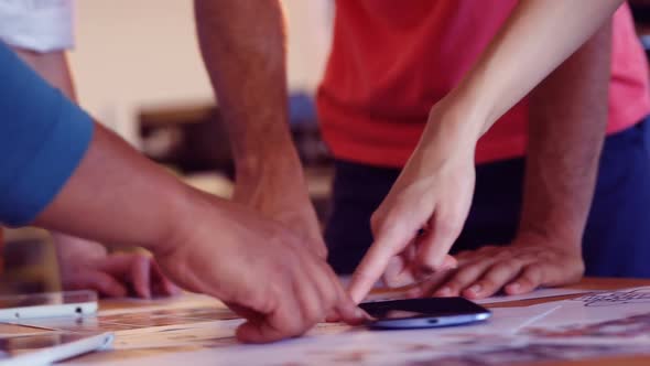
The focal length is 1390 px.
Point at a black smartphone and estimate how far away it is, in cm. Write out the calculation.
Position in the image: (424, 313)
Edge pixels: (359, 307), (490, 312)
Apparent size = √((490 − 359)² + (312 − 307)²) = 131 px
Physical size ≈ 11.0 cm
Distance from the camera = focal length × physical size / apparent size = 1390 × 11.0 / 131 = 116.7 cm
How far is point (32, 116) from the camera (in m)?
1.00
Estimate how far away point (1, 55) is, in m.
1.01
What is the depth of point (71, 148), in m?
1.02
